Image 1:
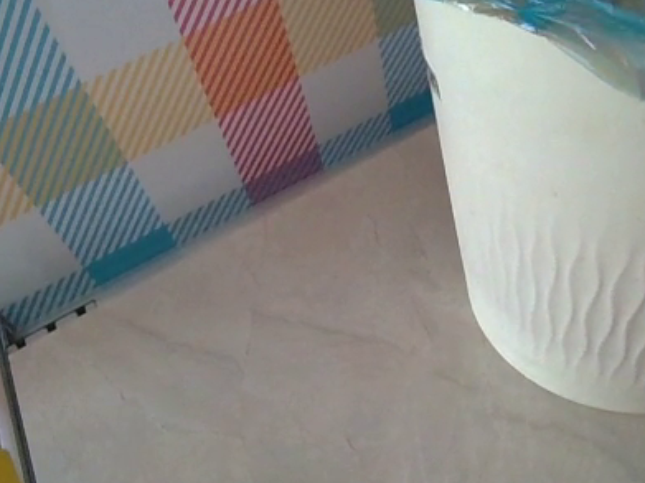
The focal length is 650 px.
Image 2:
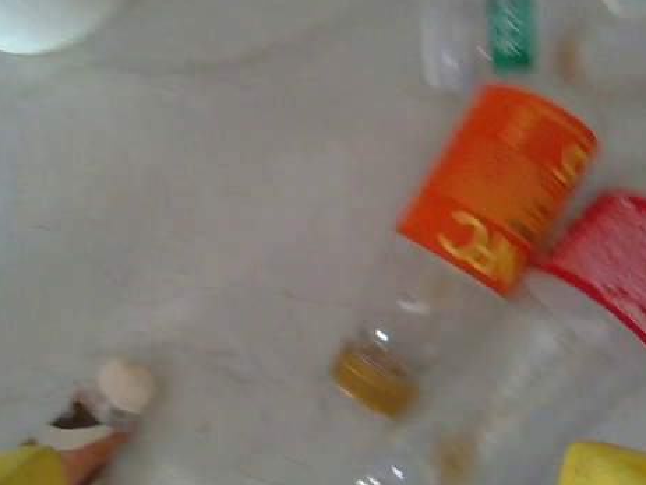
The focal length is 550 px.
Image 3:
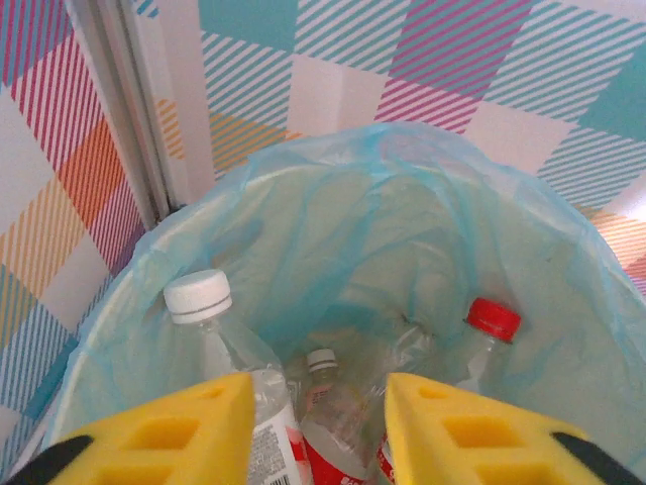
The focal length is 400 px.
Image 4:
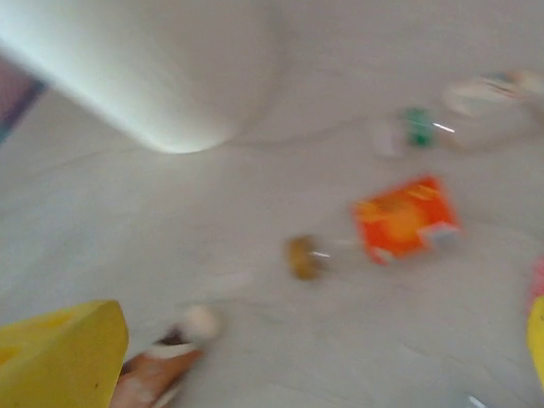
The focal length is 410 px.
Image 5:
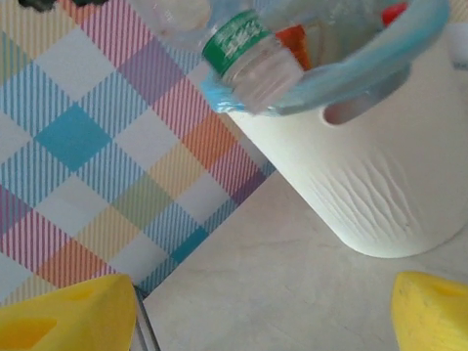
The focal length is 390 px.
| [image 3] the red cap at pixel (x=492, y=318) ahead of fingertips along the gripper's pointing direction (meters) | 0.131 |
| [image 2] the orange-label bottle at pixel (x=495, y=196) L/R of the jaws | right |
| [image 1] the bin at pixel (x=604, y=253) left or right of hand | right |
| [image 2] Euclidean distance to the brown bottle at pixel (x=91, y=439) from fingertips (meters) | 0.234 |
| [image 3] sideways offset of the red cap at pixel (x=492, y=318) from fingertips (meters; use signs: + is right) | 0.109 |
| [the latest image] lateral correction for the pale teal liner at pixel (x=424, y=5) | right |
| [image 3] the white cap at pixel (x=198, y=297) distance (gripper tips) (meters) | 0.091 |
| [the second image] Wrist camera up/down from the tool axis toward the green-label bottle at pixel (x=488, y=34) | up |
